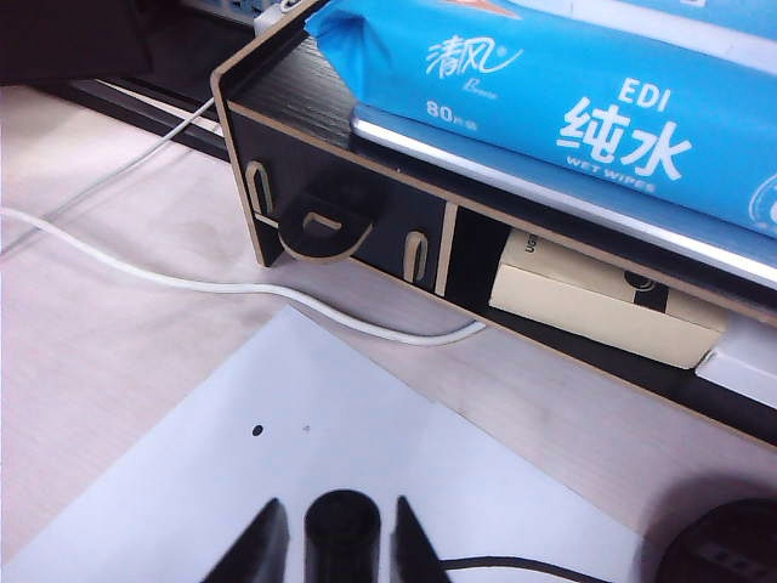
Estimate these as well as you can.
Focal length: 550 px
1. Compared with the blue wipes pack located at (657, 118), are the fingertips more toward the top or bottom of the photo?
bottom
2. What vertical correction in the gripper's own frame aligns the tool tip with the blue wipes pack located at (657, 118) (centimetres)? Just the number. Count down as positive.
-4.0
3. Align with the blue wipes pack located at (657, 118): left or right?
right
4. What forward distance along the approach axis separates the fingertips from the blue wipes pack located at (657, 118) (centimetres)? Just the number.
10.1
